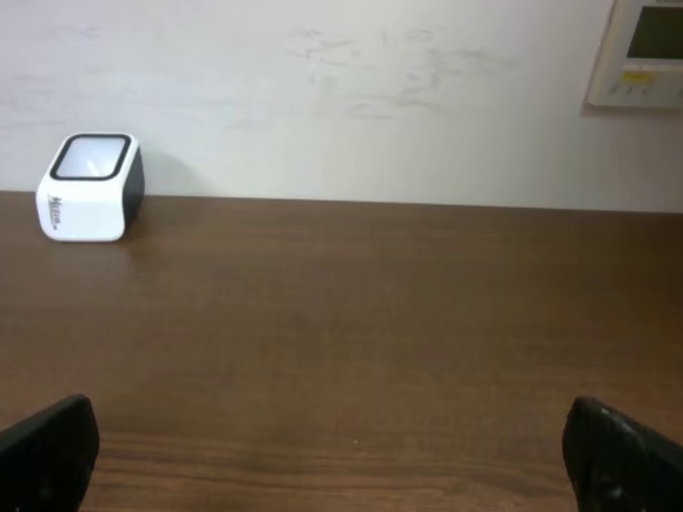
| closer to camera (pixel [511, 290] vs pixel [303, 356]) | pixel [303, 356] |
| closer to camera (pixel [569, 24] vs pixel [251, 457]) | pixel [251, 457] |
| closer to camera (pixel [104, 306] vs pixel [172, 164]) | pixel [104, 306] |
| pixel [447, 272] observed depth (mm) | 485 |
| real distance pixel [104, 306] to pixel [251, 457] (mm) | 211 |
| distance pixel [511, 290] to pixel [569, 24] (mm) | 326 |
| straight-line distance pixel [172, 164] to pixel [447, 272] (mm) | 378 |
